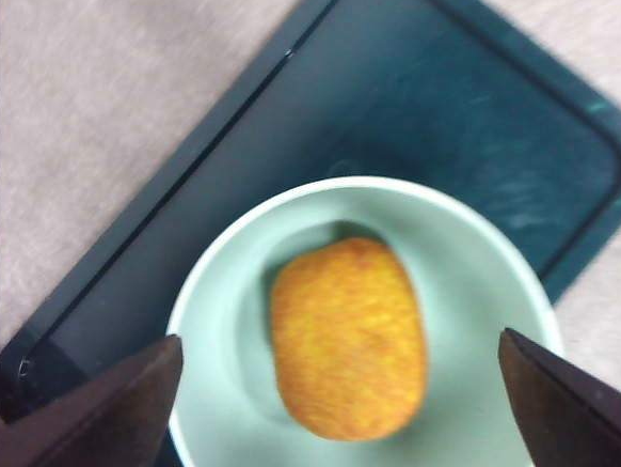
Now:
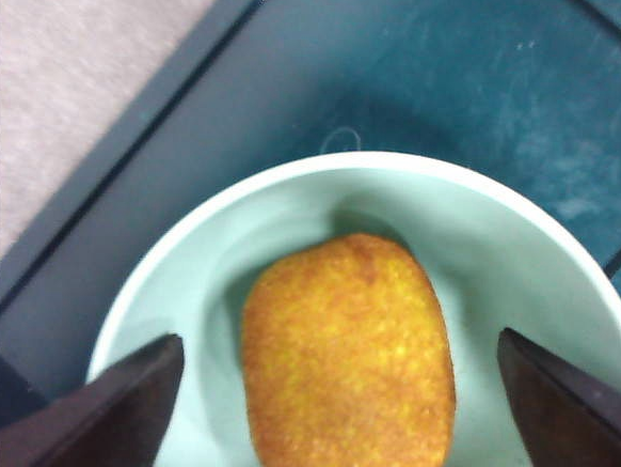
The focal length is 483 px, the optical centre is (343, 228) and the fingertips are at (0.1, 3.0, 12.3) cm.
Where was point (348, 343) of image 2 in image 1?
[348, 311]
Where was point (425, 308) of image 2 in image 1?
[403, 288]
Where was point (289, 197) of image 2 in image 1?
[304, 209]
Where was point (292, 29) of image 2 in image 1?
[304, 88]
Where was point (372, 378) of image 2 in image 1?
[365, 336]
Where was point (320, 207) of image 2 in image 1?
[327, 217]
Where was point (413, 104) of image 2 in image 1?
[397, 141]
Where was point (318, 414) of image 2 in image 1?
[326, 361]
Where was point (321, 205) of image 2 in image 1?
[328, 216]
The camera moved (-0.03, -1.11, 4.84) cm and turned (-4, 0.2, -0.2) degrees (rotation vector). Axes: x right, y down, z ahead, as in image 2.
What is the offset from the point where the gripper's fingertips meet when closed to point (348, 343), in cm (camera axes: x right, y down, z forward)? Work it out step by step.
Same point in image 1: (348, 311)
Lens distortion: small
Corrected for the turn = (348, 311) rotated by (4, -0.2, 0.2) degrees = (346, 277)
Disparity in y = 277 - 343 = -66 px
Pixels from centre = 277 - 228 = 49 px
Depth = (focal length * move down - pixels from centre * move ahead) / disparity = (483 * (-1.11) - 49 * 4.84) / (-66) = (-536.13 - 237.16) / (-66) = -773.29 / (-66) = 11.7 cm
Right of the camera = (x - centre x) * depth / focal length = (348 - 343) * 11.7 / 483 = 0.1 cm
Down from the camera = (y - centre y) * depth / focal length = (343 - 228) * 11.7 / 483 = 2.8 cm
Offset = (right, down, depth) - fingertips = (0.1, 2.8, 11.7) - (0.1, 3.0, 12.3) = (0.0, -0.2, -0.6) cm
Is that point where the fingertips would close? yes
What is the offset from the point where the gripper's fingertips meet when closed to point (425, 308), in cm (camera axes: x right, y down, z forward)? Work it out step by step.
Same point in image 1: (403, 288)
Lens distortion: small
Corrected for the turn = (403, 288) rotated by (4, -0.2, 0.2) degrees = (401, 254)
Disparity in y = 254 - 308 = -54 px
Pixels from centre = 254 - 228 = 26 px
Depth = (focal length * move down - pixels from centre * move ahead) / disparity = (483 * (-1.11) - 26 * 4.84) / (-54) = (-536.13 - 125.84) / (-54) = -661.97 / (-54) = 12.3 cm
Right of the camera = (x - centre x) * depth / focal length = (425 - 343) * 12.3 / 483 = 2.1 cm
Down from the camera = (y - centre y) * depth / focal length = (308 - 228) * 12.3 / 483 = 2.0 cm
Offset = (right, down, depth) - fingertips = (2.1, 2.0, 12.3) - (0.1, 3.0, 12.3) = (2.0, -1.0, 0.0) cm
Is that point where the fingertips would close? yes
